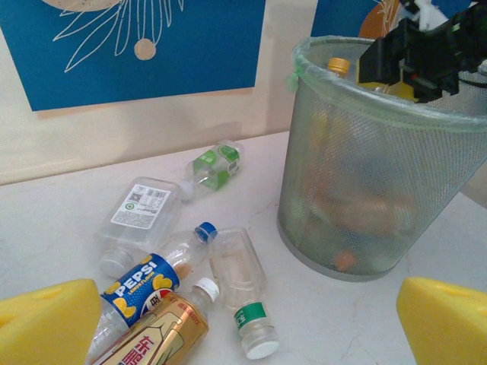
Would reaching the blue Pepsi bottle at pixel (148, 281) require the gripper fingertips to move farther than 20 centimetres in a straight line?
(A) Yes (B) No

A

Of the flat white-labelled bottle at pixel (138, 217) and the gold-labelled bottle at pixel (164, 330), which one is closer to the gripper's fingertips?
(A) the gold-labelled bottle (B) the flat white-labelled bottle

A

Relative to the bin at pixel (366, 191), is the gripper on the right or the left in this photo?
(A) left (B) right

A

